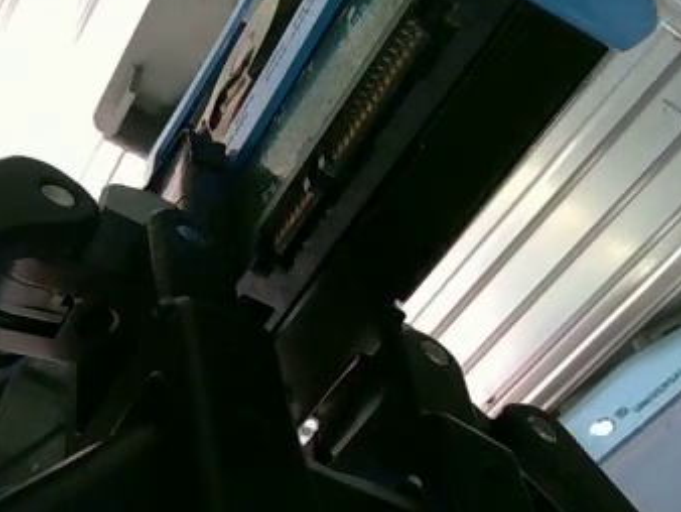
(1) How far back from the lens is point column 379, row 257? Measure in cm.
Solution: Maybe 12.4 centimetres.
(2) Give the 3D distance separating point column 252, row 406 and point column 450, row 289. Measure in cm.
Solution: The distance is about 50.3 centimetres.
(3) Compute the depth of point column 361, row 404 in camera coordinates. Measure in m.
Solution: It's about 0.127 metres away.
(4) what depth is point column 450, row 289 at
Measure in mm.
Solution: Estimated at 581 millimetres.
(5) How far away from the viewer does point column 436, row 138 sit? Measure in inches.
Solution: That's 4.5 inches.
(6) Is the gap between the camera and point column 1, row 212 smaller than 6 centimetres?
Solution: no
